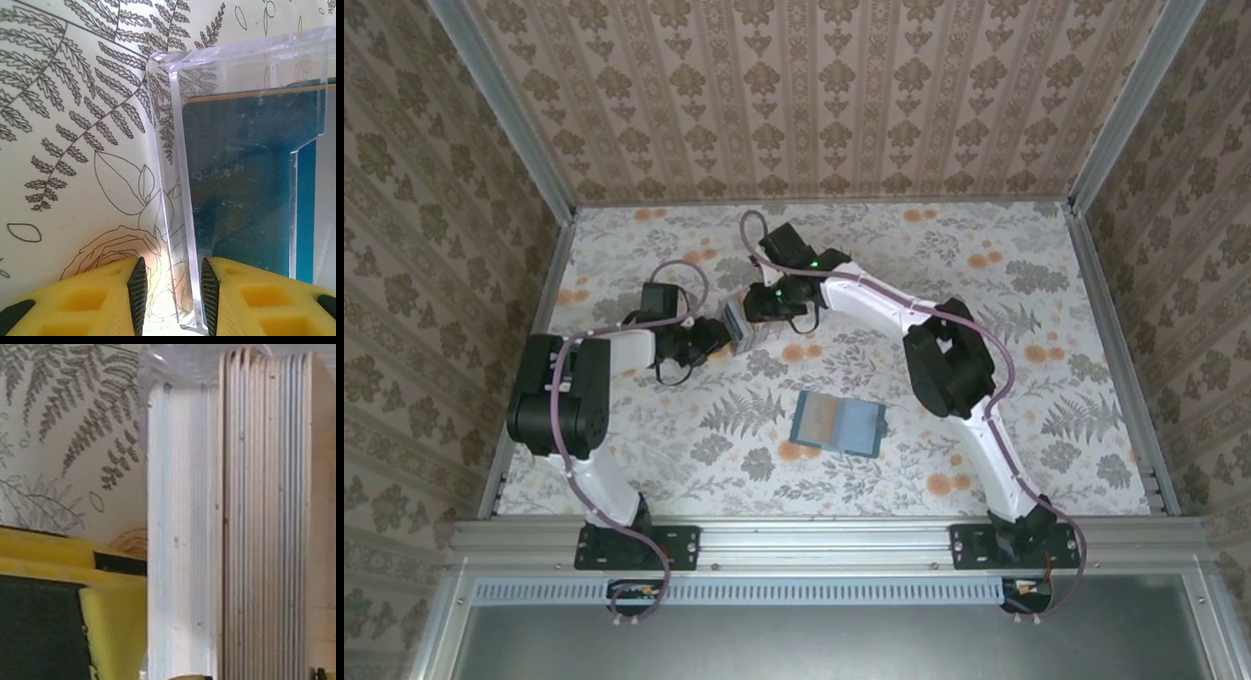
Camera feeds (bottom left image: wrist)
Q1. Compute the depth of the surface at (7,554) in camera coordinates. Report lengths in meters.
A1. 0.175 meters.

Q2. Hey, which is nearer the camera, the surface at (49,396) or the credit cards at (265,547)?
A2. The credit cards at (265,547).

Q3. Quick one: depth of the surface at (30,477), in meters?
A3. 0.230 meters.

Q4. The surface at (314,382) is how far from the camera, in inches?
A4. 3.5 inches.

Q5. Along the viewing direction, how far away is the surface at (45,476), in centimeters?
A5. 22.5 centimeters.

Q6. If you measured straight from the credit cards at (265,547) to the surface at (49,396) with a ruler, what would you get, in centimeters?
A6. 15.3 centimeters.

